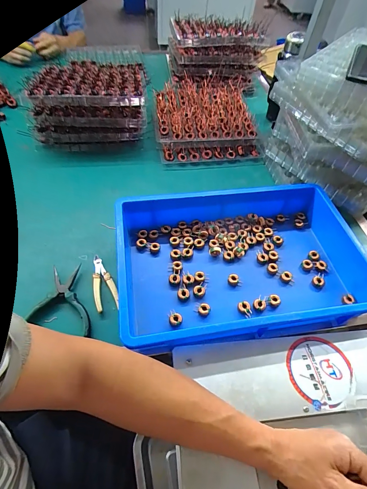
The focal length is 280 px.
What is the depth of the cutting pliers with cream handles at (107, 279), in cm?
51.8
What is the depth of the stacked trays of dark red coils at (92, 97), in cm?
74.7
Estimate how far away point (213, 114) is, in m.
0.804
